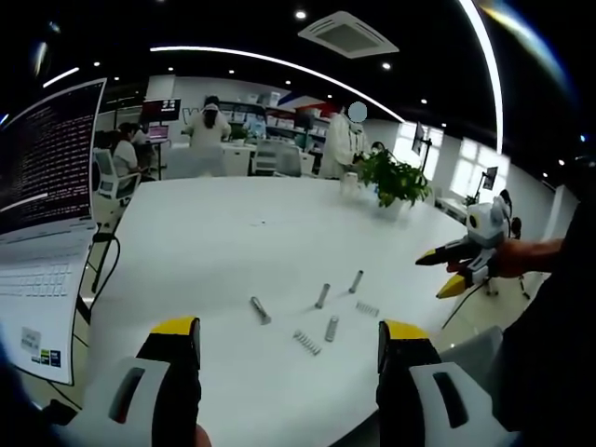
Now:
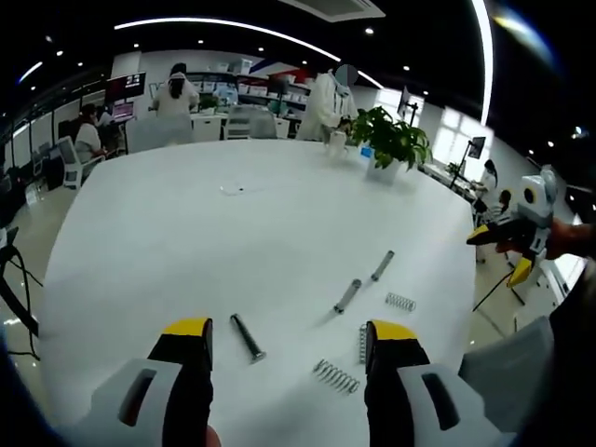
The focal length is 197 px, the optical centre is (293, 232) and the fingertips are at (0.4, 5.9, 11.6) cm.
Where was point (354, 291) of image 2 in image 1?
[326, 292]
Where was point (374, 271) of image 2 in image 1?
[351, 286]
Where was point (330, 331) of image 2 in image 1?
[309, 317]
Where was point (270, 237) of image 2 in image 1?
[281, 257]
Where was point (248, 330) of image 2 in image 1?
[260, 307]
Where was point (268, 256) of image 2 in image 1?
[278, 269]
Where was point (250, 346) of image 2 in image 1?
[261, 313]
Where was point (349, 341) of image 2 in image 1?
[323, 325]
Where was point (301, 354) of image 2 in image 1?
[287, 326]
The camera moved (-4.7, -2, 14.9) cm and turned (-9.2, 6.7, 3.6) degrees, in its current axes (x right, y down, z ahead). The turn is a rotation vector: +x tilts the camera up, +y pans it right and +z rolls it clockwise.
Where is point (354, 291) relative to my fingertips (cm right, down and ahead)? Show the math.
In image 1: (326, 292)
Lens distortion: small
With the camera's turn undone = (326, 292) rotated by (9.2, -6.7, -3.6) degrees = (304, 257)
Parallax in x = 304 - 354 = -50 px
Pixels from centre = 304 - 293 = 11 px
Depth = (focal length * move right - pixels from centre * move ahead) / parallax = (197 * (-4.7) - 11 * 14.9) / (-50) = (-925.9 - 163.9) / (-50) = -1089.8 / (-50) = 21.8 cm
Right of the camera ≈ 7.2 cm
Down from the camera ≈ 7.1 cm
From the fingertips = (right, down, depth) - fingertips = (7.2, 7.1, 21.8) - (0.4, 5.9, 11.6) = (6.8, 1.2, 10.2) cm
Between the fingers? no
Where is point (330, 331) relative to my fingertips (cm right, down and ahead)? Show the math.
In image 1: (309, 317)
Lens distortion: small
With the camera's turn undone = (309, 317) rotated by (9.2, -6.7, -3.6) degrees = (290, 281)
Parallax in y = 281 - 331 = -50 px
Pixels from centre = 281 - 232 = 49 px
Depth = (focal length * move down - pixels from centre * move ahead) / parallax = (197 * (-2) - 49 * 14.9) / (-50) = (-394 - 730.1) / (-50) = -1124.1 / (-50) = 22.5 cm
Right of the camera ≈ 4.7 cm
Down from the camera ≈ 12.6 cm
From the fingertips = (right, down, depth) - fingertips = (4.7, 12.6, 22.5) - (0.4, 5.9, 11.6) = (4.3, 6.7, 10.9) cm
Between the fingers? no
